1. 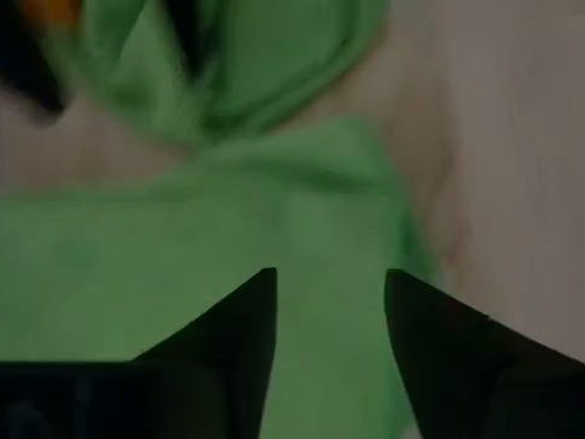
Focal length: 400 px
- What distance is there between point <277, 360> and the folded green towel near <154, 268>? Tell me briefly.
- I get 6.9 cm.
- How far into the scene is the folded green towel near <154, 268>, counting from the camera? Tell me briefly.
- Looks like 18.0 cm.
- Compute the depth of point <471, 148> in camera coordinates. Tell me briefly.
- Estimated at 16.7 cm.
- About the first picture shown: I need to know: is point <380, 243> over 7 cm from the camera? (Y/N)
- Y
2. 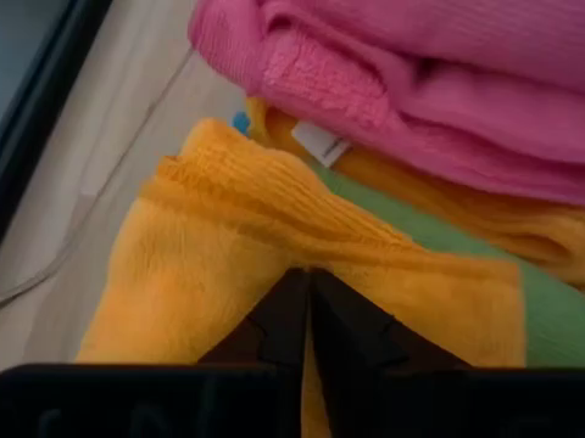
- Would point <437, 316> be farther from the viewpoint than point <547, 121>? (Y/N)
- N
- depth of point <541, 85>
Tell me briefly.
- 12.2 cm.
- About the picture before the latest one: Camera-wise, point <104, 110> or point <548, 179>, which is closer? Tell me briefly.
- Point <548, 179>, I think.
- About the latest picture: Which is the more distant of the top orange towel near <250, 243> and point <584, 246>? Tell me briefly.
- Point <584, 246> is the farther one.
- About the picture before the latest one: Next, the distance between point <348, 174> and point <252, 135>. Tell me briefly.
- About 4.9 cm apart.
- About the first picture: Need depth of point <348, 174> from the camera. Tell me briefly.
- Point <348, 174> sits about 16.8 cm away.
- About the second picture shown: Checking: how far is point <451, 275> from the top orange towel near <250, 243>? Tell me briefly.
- Straight line: 5.2 cm.
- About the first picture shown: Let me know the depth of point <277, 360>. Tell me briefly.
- Close to 17.3 cm.
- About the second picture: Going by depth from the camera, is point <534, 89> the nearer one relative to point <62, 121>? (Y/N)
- Y
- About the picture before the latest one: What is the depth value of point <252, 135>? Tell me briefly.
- Approximately 18.3 cm.
